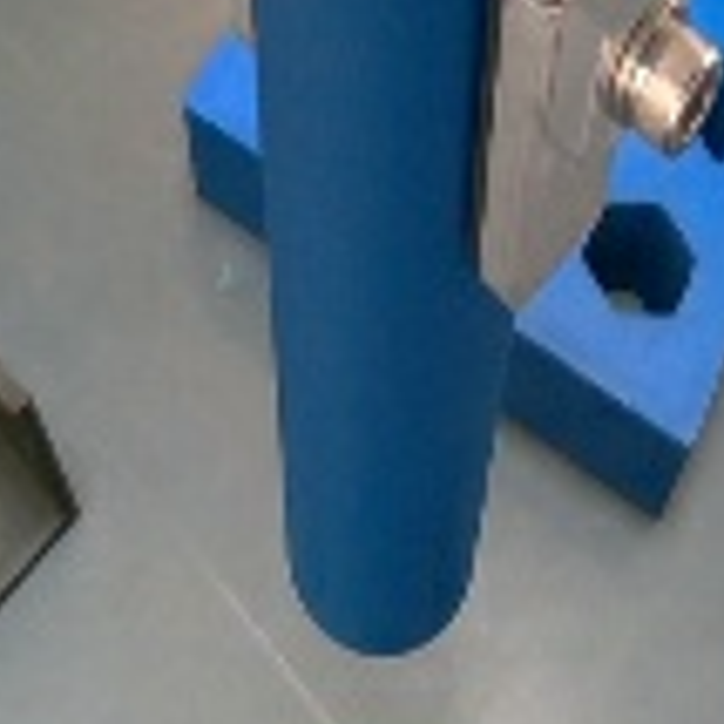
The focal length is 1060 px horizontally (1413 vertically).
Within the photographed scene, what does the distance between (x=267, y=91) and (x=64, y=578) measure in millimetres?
306

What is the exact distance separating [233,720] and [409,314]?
0.889ft

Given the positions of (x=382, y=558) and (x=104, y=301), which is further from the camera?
(x=104, y=301)

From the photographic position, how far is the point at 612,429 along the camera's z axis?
1.305ft

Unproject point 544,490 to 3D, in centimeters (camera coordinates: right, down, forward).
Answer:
(7.3, 3.8, 42.3)

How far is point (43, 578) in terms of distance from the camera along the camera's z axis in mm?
409

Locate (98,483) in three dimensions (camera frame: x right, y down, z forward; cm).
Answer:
(-10.6, 3.6, 42.4)

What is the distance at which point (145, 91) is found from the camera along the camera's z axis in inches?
19.58

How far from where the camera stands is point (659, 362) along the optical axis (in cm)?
38.7

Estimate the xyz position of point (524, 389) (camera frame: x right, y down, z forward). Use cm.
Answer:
(6.4, 0.8, 41.5)

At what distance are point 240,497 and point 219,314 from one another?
6.5 cm

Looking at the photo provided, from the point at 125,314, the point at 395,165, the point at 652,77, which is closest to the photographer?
the point at 652,77

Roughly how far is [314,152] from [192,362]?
320 mm

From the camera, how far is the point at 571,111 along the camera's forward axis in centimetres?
11.2

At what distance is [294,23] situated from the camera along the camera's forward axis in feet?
0.396

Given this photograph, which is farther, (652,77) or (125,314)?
(125,314)

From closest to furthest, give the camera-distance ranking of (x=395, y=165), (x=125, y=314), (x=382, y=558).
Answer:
(x=395, y=165) < (x=382, y=558) < (x=125, y=314)

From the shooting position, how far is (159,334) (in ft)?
1.473

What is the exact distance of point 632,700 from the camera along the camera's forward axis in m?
0.392

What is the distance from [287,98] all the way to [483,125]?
24 mm

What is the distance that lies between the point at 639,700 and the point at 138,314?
0.768 ft

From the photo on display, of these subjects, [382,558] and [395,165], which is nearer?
[395,165]

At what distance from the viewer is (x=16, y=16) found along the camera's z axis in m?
0.515
